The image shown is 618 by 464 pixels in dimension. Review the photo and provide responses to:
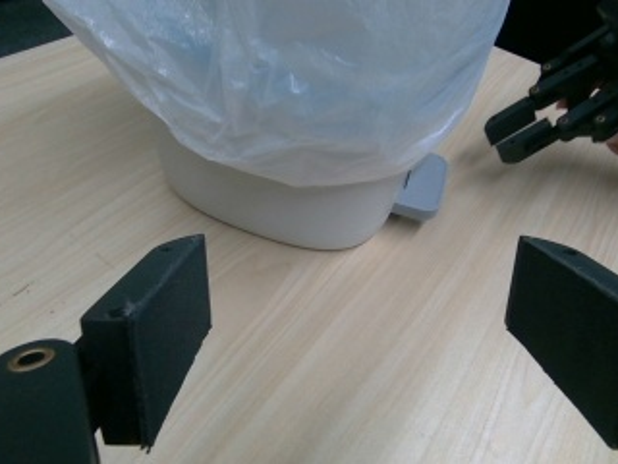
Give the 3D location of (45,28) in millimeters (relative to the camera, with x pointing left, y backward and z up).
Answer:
(1112, -1795, 861)

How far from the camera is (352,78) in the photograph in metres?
0.17

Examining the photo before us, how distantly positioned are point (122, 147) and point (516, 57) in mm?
486

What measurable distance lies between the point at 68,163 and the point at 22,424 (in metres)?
0.33

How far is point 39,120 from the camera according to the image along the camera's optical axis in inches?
14.13

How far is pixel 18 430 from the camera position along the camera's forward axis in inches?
1.99

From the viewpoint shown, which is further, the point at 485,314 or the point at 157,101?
the point at 485,314

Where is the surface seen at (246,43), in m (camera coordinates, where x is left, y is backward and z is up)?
(0.023, -0.157, 0.070)

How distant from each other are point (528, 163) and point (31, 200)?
1.363 ft

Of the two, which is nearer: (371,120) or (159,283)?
(159,283)

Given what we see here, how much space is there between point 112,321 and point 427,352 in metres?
0.22

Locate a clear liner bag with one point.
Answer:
(300, 78)

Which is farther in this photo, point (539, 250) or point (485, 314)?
point (485, 314)

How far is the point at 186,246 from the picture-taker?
0.302 feet

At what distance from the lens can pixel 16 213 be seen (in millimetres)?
292

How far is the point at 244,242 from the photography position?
295 millimetres

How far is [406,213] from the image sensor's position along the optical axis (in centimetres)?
30.0

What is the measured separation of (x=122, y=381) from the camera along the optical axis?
0.07 meters
